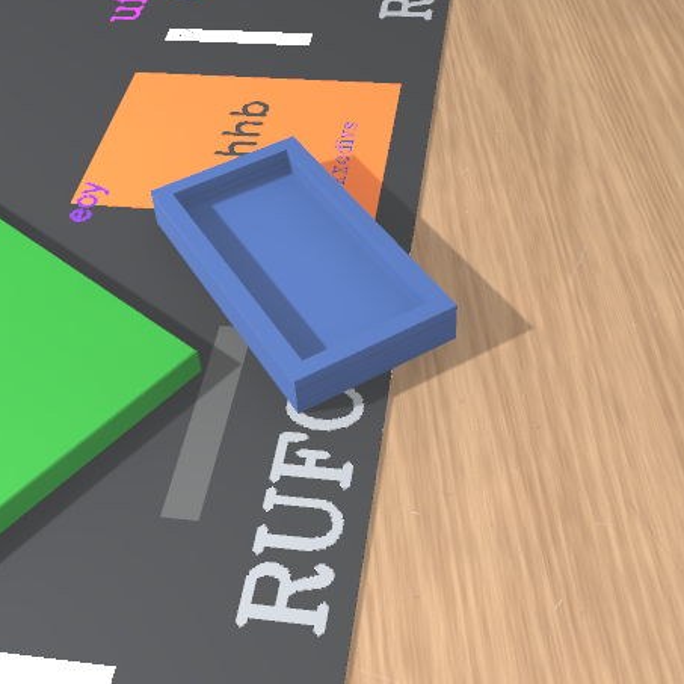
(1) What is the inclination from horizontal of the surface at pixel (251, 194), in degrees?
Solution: 1 deg
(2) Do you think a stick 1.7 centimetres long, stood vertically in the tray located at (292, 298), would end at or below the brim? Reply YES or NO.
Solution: NO
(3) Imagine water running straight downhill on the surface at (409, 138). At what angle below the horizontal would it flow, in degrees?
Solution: 0 deg
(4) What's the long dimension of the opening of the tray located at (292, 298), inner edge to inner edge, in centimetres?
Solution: 9.1 centimetres
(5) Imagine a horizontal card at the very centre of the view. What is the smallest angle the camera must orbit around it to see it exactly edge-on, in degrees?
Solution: 47 deg
